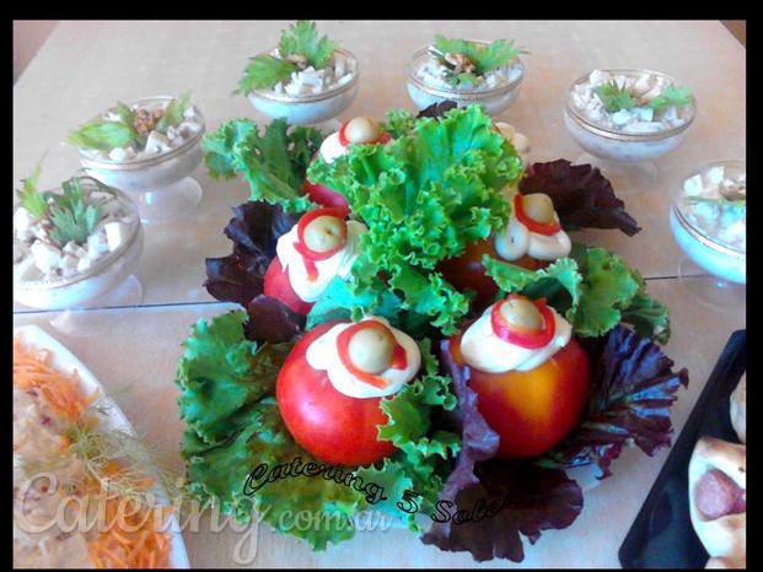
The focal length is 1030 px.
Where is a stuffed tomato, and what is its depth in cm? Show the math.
Position in the image: (525, 374)
Opposite edges: (503, 300), (547, 449)
Size in pixels = √((547 - 503)² + (449 - 300)²) = 155 px
Actual size ≈ 7.9 cm
Depth = focal length · actual size / size in pixels = 1030 · 7.9 / 155 = 52.5 cm
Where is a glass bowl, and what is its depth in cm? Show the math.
Position in the image: (709, 249)
Opposite edges: (697, 170), (718, 306)
Size in pixels = √((718 - 697)² + (306 - 170)²) = 138 px
Actual size ≈ 8.7 cm
Depth = focal length · actual size / size in pixels = 1030 · 8.7 / 138 = 64.9 cm
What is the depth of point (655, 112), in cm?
75.4
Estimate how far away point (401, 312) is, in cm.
56.3
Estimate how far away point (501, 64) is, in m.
0.80
